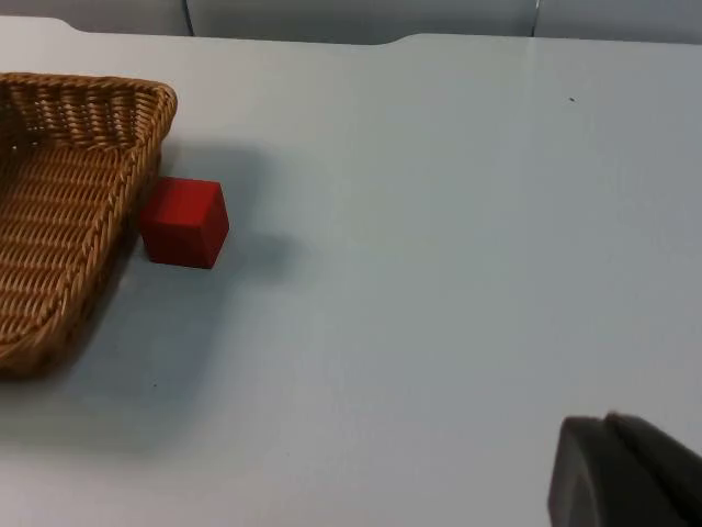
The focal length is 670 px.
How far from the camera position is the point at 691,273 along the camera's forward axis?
1.654 feet

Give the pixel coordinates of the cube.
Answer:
(184, 222)

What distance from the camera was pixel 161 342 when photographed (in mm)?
479

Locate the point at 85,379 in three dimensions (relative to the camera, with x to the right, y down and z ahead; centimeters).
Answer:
(-18.1, 6.6, 46.0)

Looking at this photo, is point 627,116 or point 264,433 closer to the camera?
point 264,433

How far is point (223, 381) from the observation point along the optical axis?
455 millimetres

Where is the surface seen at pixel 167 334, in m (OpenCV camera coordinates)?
(-0.131, 0.037, 0.483)

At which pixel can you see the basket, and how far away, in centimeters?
(65, 198), 56.8 centimeters

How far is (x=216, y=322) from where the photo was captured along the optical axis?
0.489m

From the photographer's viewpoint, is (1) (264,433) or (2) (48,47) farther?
(2) (48,47)

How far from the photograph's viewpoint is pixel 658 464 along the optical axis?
0.100 m

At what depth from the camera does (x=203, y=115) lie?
2.167 ft

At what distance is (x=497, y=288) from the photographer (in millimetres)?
502

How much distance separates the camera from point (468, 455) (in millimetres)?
413

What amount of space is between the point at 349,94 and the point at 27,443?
0.435m

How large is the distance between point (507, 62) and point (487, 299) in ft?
1.089

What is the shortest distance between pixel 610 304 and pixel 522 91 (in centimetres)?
27.7

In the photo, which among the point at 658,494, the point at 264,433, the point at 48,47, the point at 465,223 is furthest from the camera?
the point at 48,47

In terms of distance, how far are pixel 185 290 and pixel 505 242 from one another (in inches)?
9.94
